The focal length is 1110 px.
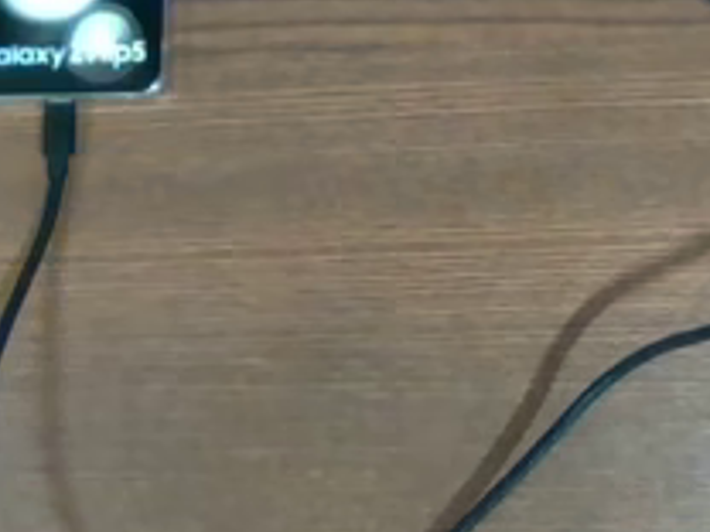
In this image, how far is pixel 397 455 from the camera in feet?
1.17

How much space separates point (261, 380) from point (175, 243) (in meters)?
0.05

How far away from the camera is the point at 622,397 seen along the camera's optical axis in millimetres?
352

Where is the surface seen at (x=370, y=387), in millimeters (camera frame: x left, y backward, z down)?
(-5, -359, 39)

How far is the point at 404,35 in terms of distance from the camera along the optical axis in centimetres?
37.2

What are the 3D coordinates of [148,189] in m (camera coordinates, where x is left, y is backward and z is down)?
(0.069, -0.374, -0.026)

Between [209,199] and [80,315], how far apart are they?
57 millimetres

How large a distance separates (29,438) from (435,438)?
0.13 meters

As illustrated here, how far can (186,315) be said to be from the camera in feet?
1.21

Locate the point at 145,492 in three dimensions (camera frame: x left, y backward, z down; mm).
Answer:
(67, -362, 73)

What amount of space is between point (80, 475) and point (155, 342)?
0.161ft

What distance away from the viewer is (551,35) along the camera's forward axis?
14.47 inches

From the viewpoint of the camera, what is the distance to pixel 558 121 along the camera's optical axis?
14.32 inches

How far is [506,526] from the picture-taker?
1.149 ft

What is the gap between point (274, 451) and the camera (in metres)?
0.36

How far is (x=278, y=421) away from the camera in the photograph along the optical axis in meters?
0.36

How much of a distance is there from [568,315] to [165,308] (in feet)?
0.43

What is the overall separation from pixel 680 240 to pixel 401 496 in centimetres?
12.2

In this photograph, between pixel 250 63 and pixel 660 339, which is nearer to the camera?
pixel 660 339
